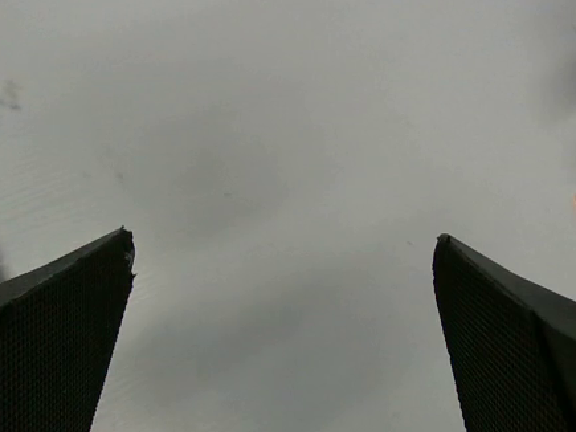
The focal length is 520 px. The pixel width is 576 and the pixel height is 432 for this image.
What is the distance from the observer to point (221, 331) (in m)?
0.407

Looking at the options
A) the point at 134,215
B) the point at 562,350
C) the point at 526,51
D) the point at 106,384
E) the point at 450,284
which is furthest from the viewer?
the point at 526,51

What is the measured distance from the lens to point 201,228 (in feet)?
1.367

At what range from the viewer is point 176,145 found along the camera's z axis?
0.423 meters

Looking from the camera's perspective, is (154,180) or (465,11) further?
(465,11)

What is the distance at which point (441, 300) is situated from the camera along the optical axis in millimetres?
142

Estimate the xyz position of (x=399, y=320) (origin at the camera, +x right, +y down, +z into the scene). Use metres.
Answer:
(0.095, 0.088, 0.444)

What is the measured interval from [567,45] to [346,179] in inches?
12.42

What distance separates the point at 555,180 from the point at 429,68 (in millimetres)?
171

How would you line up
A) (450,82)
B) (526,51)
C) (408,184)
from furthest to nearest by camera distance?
(526,51)
(450,82)
(408,184)

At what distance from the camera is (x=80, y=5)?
42.3cm

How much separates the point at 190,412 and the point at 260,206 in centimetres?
16.5

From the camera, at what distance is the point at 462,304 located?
4.82 inches

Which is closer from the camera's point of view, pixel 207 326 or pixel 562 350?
pixel 562 350

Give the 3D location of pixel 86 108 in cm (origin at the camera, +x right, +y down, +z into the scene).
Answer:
(-16.0, -8.6, 41.0)

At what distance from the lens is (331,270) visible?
43.7 centimetres

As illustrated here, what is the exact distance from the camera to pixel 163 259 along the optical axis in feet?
1.330

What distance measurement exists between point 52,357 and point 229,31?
1.301 ft

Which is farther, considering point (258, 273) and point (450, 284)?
point (258, 273)

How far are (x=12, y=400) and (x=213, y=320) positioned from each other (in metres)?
0.318

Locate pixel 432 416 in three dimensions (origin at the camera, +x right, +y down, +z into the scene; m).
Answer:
(0.120, 0.166, 0.437)

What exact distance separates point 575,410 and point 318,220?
0.371m

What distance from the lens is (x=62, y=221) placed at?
39.2cm
